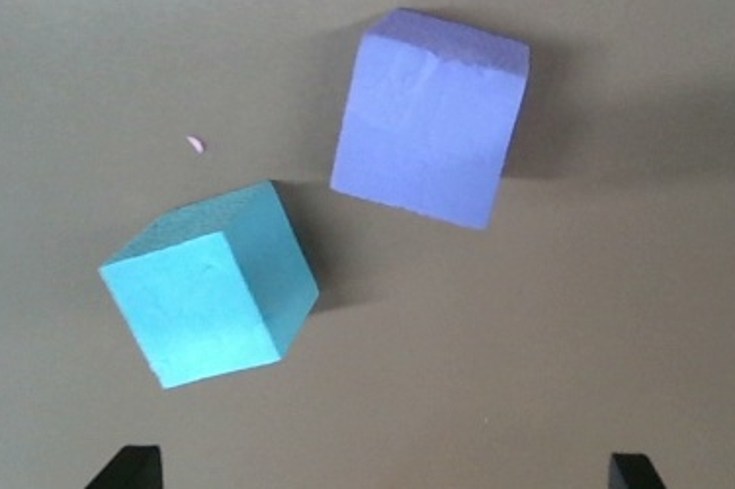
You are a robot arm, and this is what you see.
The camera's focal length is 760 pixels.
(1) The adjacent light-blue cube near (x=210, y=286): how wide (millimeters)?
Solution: Approx. 80 millimeters.
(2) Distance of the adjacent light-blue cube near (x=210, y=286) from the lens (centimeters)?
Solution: Approx. 30.5 centimeters.
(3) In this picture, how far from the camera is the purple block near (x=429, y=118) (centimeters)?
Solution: Approx. 26.6 centimeters.
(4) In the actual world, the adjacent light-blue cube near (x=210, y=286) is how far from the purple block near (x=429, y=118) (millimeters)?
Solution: Approx. 115 millimeters.
